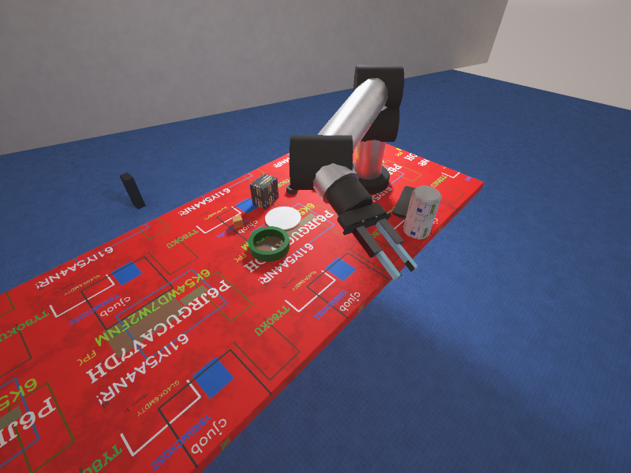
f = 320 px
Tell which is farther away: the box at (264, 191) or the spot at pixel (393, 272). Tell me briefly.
That would be the box at (264, 191).
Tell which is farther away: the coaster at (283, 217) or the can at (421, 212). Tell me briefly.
That would be the coaster.
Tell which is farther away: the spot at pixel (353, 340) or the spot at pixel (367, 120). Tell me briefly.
That would be the spot at pixel (353, 340).
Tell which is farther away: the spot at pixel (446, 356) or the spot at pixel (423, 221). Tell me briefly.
That would be the spot at pixel (446, 356).
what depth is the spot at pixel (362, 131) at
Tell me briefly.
26.7 inches.
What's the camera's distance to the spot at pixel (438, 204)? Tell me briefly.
Its depth is about 29.3 inches.
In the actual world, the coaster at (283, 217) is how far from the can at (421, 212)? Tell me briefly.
approx 13.8 inches
